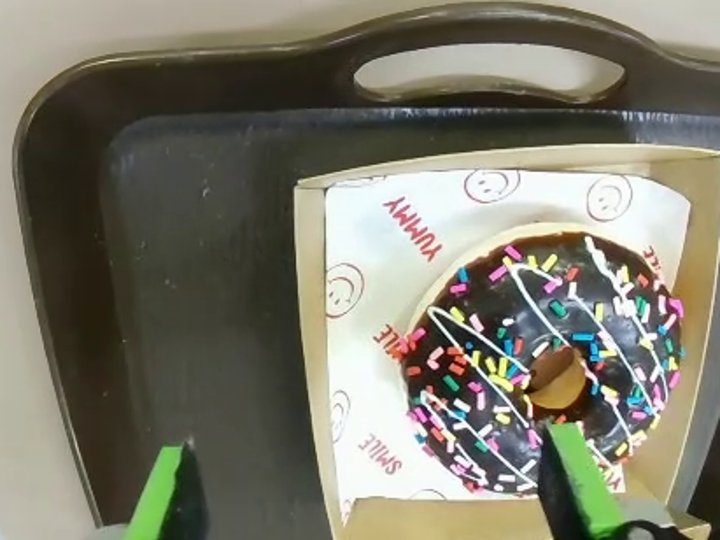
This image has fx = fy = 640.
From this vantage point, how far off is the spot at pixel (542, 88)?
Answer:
Close to 194 millimeters.
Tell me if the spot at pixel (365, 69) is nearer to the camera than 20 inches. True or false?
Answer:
True.
